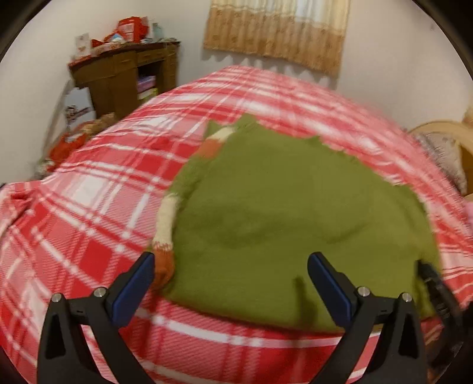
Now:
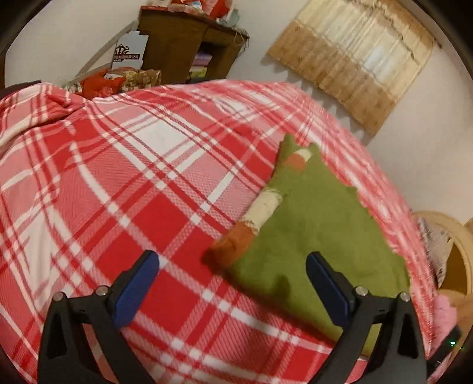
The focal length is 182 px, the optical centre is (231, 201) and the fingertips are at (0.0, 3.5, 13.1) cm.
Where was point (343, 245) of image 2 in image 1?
[300, 213]
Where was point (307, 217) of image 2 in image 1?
[228, 203]
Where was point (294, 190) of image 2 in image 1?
[201, 182]
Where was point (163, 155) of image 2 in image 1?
[91, 205]
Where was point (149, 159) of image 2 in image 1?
[81, 214]
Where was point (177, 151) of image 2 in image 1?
[100, 196]
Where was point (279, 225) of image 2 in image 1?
[195, 226]
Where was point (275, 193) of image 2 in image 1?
[173, 197]
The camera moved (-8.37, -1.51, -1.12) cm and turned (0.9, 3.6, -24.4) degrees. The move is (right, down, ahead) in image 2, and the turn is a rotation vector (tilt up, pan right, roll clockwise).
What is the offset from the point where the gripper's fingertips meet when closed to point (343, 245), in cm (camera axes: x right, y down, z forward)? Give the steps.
In image 1: (300, 213)
Lens distortion: too large to triangulate
Depth ≈ 16.7 cm
Right of the camera ≈ 12.4 cm
Down from the camera ≈ 4.9 cm
From the fingertips = (right, down, depth) − fingertips = (12.4, 4.9, 16.7) − (0.0, 3.5, 13.1) = (12.4, 1.4, 3.6) cm
Would the fingertips close on that exact spot? no
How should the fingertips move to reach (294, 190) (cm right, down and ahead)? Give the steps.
In image 1: (201, 182)
Lens distortion: small
Corrected for the turn = (201, 182) rotated by (-0.9, -3.6, 24.4) degrees = (200, 171)
Shift in x = 200 − 294 = -94 px
Pixels from centre = 200 − 231 = -31 px
Depth = (focal length × move right − pixels from centre × move ahead) / shift = (182 × (-8.37) − (-31) × (-1.12)) / (-94) = (-1523.34 − 34.72) / (-94) = -1558.06 / (-94) = 16.6 cm
Right of the camera ≈ 6.0 cm
Down from the camera ≈ -1.0 cm
From the fingertips = (right, down, depth) − fingertips = (6.0, -1.0, 16.6) − (0.0, 3.5, 13.1) = (6.0, -4.5, 3.5) cm
Would the fingertips close on that exact spot? no
